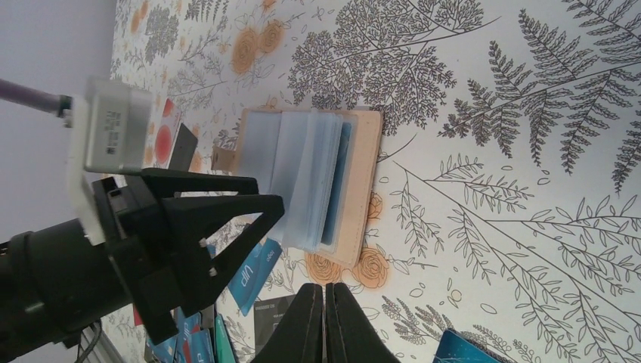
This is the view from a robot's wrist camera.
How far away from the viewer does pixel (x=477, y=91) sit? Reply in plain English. It's about 0.173 m away.
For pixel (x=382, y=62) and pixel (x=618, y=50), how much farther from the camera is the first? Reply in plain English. Just about 0.079 m.
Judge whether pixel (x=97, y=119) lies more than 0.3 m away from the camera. No
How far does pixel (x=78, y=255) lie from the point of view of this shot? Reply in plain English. 0.164 m.
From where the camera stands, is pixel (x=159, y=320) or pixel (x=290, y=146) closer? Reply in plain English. That would be pixel (x=159, y=320).
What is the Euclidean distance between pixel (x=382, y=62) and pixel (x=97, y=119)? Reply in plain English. It comes to 0.165 m.
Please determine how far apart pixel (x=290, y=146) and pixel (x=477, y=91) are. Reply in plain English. approx 0.131 m
